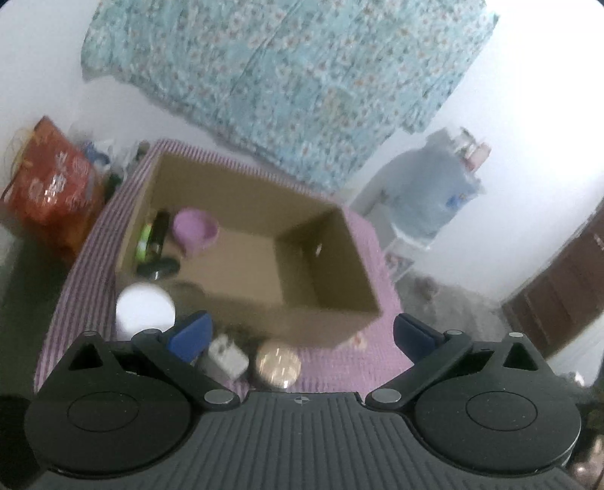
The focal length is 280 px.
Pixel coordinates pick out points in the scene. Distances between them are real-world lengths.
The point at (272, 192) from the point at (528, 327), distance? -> About 3.10 metres.
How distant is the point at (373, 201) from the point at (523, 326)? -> About 2.41 metres.
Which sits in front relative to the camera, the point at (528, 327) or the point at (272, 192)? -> The point at (272, 192).
